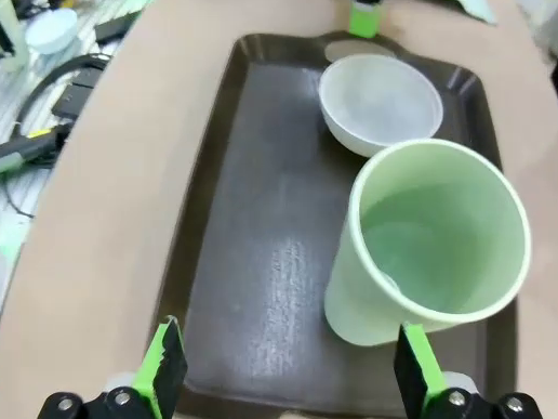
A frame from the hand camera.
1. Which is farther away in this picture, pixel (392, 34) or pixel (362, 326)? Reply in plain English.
The farther one is pixel (392, 34).
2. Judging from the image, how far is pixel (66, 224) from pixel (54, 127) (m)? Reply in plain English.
My estimate is 0.265 m.
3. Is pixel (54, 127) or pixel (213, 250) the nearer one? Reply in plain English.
Going with pixel (213, 250).
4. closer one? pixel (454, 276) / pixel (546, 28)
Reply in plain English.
I'd say pixel (454, 276).
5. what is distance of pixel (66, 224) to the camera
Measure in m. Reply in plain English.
About 0.334 m from the camera.
